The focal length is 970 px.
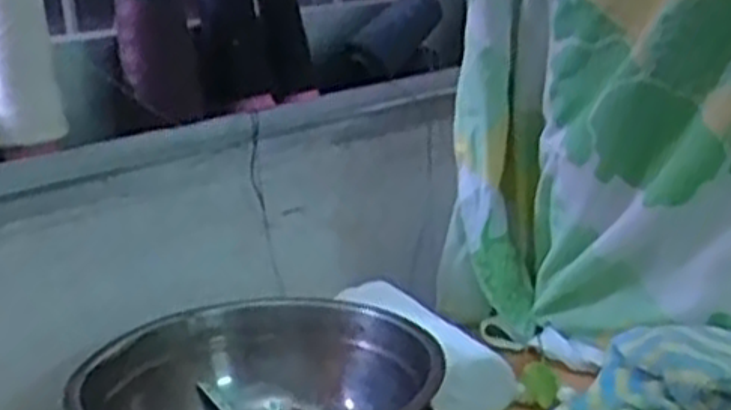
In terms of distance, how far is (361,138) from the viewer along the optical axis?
2.796 ft

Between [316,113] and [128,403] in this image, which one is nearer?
[128,403]

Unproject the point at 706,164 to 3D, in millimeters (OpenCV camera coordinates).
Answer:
(211, -25, 599)

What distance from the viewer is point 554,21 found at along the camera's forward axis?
0.655 meters

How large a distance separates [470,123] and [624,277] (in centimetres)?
15.5

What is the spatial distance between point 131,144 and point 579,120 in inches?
12.81

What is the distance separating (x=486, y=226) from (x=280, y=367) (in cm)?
18.2

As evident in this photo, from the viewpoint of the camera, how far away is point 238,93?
787mm

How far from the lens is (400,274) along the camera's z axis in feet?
2.893

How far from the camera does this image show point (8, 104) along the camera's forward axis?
2.136 ft

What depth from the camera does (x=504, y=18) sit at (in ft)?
2.227

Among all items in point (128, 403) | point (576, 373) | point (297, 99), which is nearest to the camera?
point (128, 403)

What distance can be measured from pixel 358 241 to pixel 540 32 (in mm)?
284

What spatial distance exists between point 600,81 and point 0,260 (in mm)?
412

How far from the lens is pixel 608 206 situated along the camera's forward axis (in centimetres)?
66.0

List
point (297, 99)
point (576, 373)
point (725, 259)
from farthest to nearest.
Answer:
point (297, 99), point (576, 373), point (725, 259)

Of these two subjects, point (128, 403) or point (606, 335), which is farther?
point (606, 335)

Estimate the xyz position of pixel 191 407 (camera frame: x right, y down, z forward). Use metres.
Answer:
(-0.114, 0.133, 0.643)

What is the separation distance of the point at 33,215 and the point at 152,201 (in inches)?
3.68

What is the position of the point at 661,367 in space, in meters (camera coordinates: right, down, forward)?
(0.178, 0.098, 0.584)

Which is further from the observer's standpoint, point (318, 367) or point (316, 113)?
point (316, 113)

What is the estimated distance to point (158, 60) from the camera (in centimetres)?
73.4

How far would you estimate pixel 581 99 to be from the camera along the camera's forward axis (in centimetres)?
65.3
